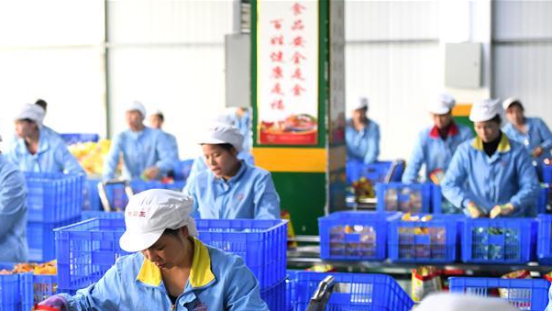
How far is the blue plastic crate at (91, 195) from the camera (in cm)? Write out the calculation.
Edge pixels: (92, 178), (92, 211)
Physical size ≈ 29.5 cm
Apparent size = 211 − 178 = 33 px
Focal length ≈ 1200 px
Depth = focal length × physical size / apparent size = 1200 × 29.5 / 33 = 1072.7 cm
